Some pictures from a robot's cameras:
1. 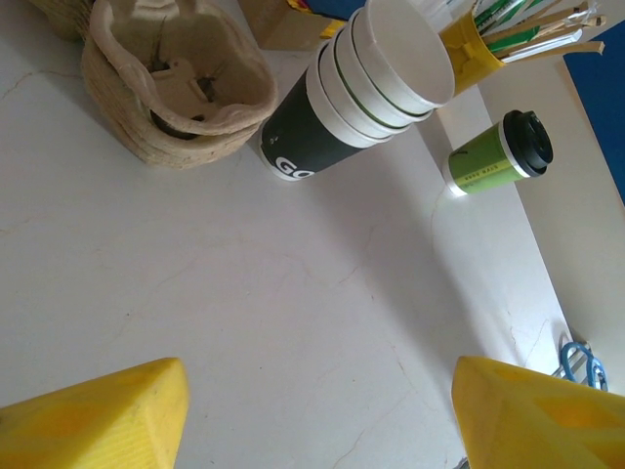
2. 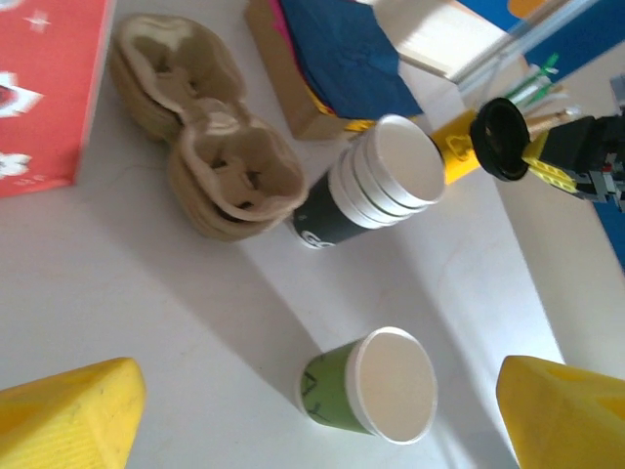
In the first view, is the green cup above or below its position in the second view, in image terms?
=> Above
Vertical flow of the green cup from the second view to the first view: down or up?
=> Up
